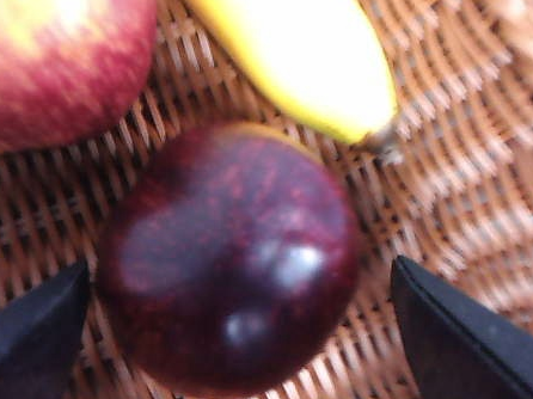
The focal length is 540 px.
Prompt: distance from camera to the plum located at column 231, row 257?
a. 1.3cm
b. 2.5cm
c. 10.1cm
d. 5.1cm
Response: c.

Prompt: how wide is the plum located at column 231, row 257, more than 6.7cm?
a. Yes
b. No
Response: b.

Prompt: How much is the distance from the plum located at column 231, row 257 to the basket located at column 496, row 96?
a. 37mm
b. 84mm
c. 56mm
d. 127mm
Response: b.

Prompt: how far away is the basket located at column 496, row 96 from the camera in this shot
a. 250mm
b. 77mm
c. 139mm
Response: c.

